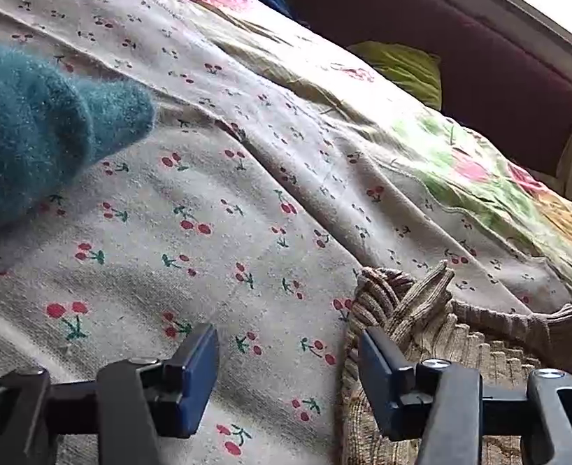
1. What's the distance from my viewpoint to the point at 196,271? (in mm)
Looks like 199 mm.
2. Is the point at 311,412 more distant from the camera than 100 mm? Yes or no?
yes
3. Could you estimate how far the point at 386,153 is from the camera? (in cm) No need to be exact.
It's about 49 cm away.
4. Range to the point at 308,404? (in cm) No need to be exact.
Somewhere near 19 cm.
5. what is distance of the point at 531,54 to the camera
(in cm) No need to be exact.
182 cm, roughly.
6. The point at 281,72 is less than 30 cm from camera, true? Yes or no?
no
